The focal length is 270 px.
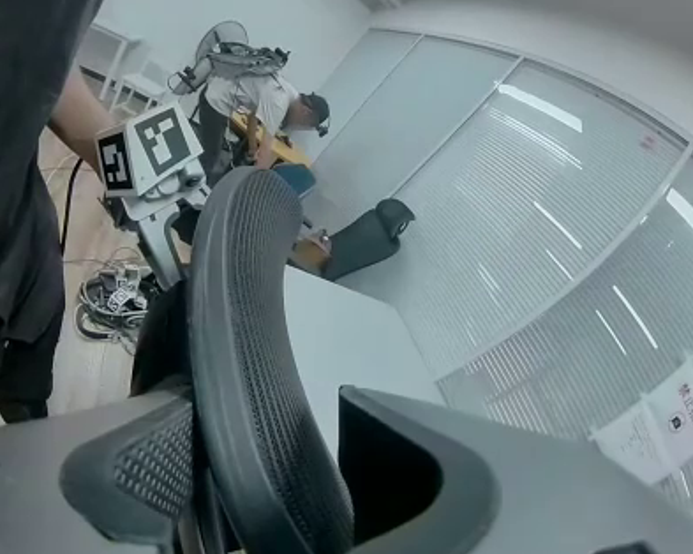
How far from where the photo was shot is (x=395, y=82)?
193.6 cm

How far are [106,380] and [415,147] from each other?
82.27 inches

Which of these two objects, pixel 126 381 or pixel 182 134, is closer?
pixel 182 134

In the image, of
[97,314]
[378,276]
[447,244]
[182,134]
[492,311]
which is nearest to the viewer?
[182,134]

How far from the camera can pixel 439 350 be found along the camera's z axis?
126.1cm

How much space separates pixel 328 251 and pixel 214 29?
284.6 cm

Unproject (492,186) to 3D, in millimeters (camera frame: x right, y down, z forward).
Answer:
(749, -439, 1282)

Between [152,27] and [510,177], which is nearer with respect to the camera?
[510,177]

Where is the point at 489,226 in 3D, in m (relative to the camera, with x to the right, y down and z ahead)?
(0.691, -0.230, 1.253)

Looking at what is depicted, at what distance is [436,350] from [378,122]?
1.695 meters

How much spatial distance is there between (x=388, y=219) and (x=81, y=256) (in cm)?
160.8

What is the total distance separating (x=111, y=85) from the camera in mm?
1657

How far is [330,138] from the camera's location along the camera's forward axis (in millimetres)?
2335

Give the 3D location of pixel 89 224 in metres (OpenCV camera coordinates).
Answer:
(-1.364, -0.276, 0.994)

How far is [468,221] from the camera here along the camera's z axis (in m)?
1.333

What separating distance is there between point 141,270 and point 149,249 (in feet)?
3.776

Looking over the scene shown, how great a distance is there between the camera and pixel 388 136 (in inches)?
72.68

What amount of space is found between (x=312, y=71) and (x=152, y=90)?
6.061 ft

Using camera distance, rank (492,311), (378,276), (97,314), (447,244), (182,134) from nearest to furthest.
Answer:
(182,134) → (97,314) → (492,311) → (447,244) → (378,276)

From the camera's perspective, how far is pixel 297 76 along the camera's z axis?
265.5cm

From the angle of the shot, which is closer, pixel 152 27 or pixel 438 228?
pixel 438 228

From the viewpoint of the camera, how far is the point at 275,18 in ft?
7.036

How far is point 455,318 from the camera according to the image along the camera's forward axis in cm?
125.8
